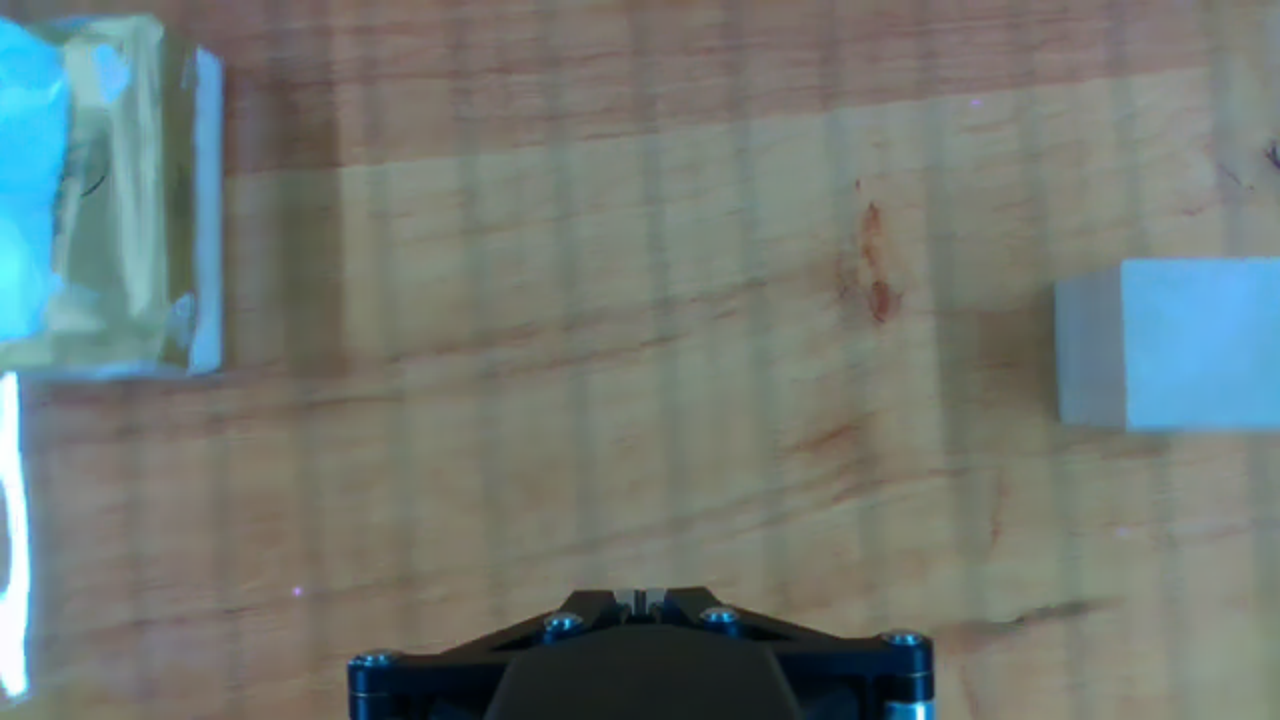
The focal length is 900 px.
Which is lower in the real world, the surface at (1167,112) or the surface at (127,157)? The surface at (1167,112).
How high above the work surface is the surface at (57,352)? 52 millimetres.
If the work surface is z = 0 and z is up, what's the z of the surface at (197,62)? 21 millimetres.
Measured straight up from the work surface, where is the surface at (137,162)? 51 millimetres.
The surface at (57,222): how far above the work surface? 55 millimetres.
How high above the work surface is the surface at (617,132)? 0 millimetres.
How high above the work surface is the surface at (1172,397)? 61 millimetres.
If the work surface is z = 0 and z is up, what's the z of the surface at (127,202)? 51 millimetres.
